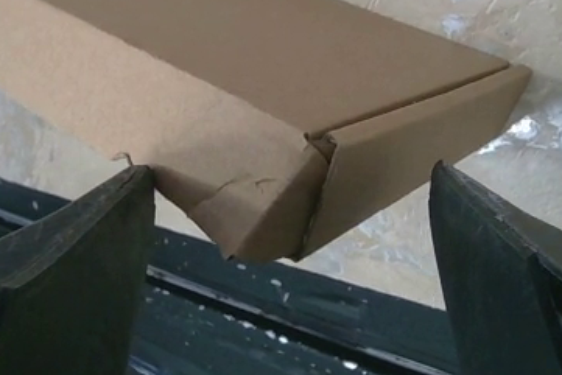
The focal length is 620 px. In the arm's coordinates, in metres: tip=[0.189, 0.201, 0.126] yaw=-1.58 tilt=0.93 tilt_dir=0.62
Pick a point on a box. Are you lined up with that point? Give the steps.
Box: pixel (287, 111)
Spot straight below the gripper: (291, 177)
Gap right in the picture ≈ 0.008 m
Gap up in the picture ≈ 0.019 m
Picture right, in the arm's axes = (cos(yaw), sin(yaw)) = (cos(-1.58), sin(-1.58)) = (-0.009, -1.000)
Picture up, in the arm's axes = (-sin(yaw), cos(yaw)) = (1.000, -0.009)
Move = gap right · picture right + gap up · picture up = 0.008 · (-0.009, -1.000) + 0.019 · (1.000, -0.009) = (0.019, -0.008) m
Goal = tip + move = (0.189, 0.201) + (0.019, -0.008) = (0.208, 0.193) m
Distance to move = √(0.019² + (-0.008)²) = 0.021 m
Lined up (within 0.02 m)? 0.021 ≥ 0.02, so no
